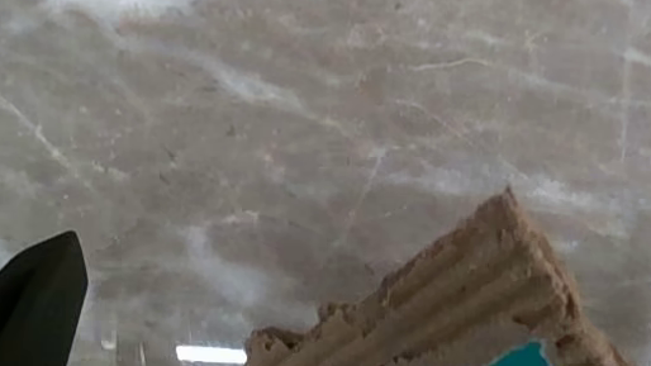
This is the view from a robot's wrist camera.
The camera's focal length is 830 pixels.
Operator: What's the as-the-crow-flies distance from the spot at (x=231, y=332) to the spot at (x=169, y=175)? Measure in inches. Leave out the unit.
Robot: 1.2
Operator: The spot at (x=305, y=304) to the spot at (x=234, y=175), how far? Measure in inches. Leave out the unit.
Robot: 1.1
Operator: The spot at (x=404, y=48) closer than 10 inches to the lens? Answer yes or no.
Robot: Yes.
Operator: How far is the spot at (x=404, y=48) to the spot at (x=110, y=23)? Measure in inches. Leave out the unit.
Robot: 2.2
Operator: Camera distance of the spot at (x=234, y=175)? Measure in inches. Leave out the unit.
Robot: 6.1
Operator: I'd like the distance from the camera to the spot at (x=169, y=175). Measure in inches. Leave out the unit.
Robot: 6.1
